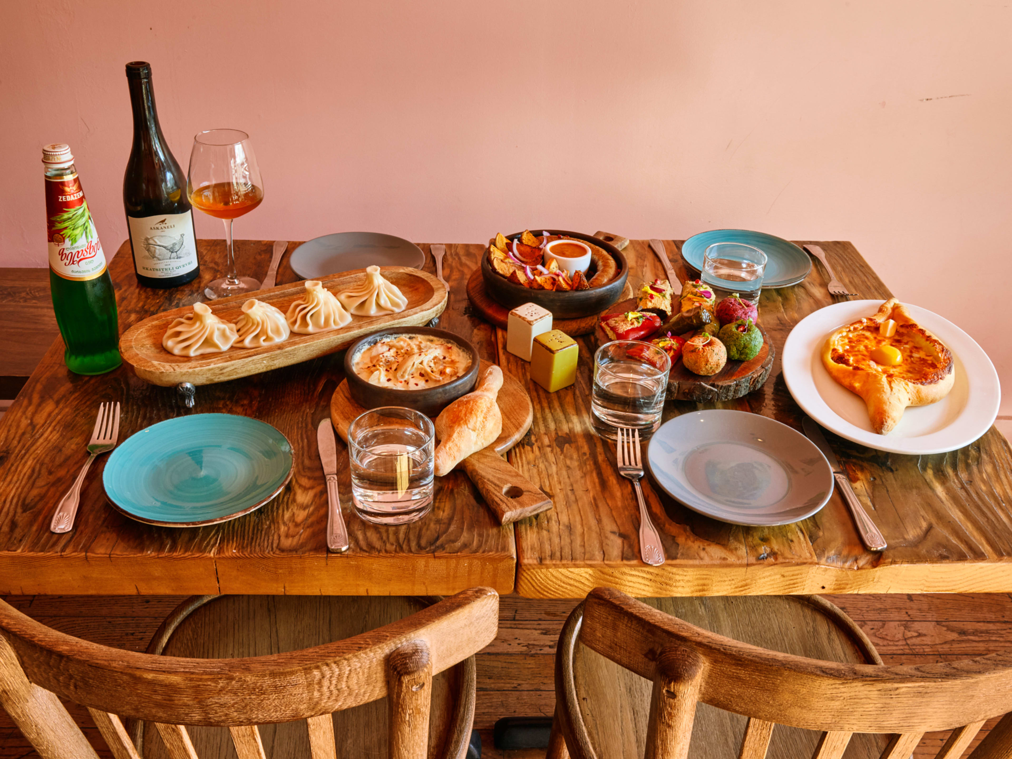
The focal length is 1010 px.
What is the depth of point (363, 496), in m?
0.932
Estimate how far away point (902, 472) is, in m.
1.022
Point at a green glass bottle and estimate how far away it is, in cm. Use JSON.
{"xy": [79, 270], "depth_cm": 105.5}
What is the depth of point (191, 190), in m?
1.237
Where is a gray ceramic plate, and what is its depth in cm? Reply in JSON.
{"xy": [740, 468], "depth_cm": 101.0}
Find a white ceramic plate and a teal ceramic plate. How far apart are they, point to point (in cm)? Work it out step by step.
White ceramic plate: at (915, 420), depth ≈ 108.3 cm
Teal ceramic plate: at (197, 471), depth ≈ 96.9 cm
Offset in the image plane ≈ 73.4 cm
Depth offset = 108.3 − 96.9 = 11.4 cm
Total distance = √(offset in the image plane² + depth offset²) = √(73.4² + 11.4²) = 74.3 cm
